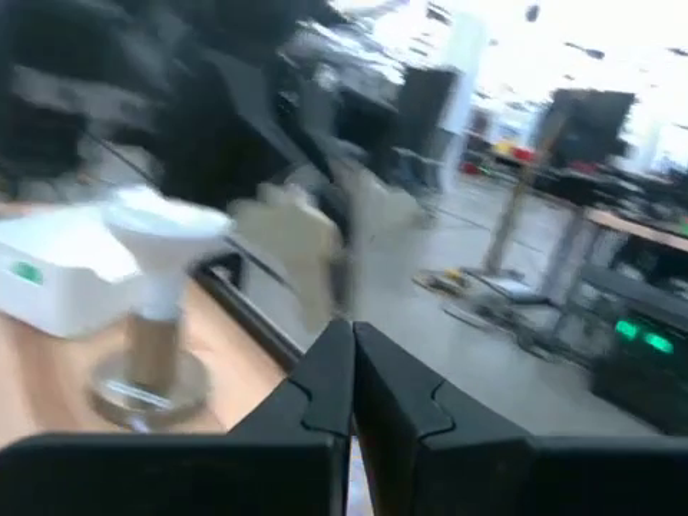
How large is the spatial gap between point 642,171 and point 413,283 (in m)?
1.520

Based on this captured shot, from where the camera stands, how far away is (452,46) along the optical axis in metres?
4.216

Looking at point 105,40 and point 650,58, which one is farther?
point 650,58

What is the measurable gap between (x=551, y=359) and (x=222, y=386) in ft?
9.003

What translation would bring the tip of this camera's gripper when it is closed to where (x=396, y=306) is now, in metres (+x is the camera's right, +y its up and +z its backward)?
(0.319, -0.282, -2.854)

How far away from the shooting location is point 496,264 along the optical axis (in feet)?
12.041

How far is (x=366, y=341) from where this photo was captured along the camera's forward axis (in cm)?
9.0

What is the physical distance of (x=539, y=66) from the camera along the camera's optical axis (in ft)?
12.908

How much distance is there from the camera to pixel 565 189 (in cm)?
290.7

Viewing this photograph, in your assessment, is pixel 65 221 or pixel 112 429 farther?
pixel 65 221

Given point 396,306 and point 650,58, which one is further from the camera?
point 650,58

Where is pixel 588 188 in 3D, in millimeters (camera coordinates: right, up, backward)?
(1411, 404, -2818)

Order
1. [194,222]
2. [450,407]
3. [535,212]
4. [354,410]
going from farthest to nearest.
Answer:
1. [535,212]
2. [194,222]
3. [354,410]
4. [450,407]

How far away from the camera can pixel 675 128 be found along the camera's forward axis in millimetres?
3310

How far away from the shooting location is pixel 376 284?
322.1cm

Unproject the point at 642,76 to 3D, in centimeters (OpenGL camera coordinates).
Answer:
(212.8, 129.7, -349.8)

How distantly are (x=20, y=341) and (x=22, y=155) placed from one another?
0.342 metres

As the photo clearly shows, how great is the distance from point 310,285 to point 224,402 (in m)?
0.305

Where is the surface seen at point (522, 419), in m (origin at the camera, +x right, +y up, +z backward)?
(0.786, -0.716, -2.124)

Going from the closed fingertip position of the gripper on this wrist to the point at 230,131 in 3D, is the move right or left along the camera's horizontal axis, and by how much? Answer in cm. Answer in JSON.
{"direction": "left", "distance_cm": 4.4}

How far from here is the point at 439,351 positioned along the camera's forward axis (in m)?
2.547

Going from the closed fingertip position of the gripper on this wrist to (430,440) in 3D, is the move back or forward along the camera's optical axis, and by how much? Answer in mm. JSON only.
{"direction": "back", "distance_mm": 52}

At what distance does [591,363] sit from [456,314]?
791 mm

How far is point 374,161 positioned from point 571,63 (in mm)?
4178

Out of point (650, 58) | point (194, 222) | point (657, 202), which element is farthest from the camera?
point (650, 58)

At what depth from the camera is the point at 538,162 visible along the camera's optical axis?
2.999 m

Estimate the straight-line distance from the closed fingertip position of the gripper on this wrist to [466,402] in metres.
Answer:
0.045
